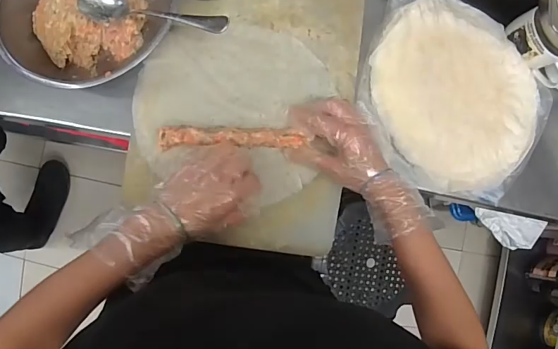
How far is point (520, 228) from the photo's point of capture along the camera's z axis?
1.010 m

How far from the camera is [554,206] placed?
59.8 cm

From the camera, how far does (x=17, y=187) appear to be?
1.156 meters

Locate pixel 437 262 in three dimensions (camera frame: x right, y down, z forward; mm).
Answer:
(166, 91, 427)

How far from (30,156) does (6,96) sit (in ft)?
2.909

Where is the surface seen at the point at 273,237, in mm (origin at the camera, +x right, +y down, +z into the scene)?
(-7, 74, 508)

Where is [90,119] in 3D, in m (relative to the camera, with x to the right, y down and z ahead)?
(-0.226, -0.067, 0.483)

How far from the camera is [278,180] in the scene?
1.634 ft

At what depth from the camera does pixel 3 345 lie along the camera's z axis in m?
0.286

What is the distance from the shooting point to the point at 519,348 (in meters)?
1.366

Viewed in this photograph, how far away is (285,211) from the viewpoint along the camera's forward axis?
0.506 metres

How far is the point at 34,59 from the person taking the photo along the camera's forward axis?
445 millimetres

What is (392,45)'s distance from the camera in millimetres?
532

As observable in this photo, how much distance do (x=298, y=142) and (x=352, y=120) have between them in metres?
0.067
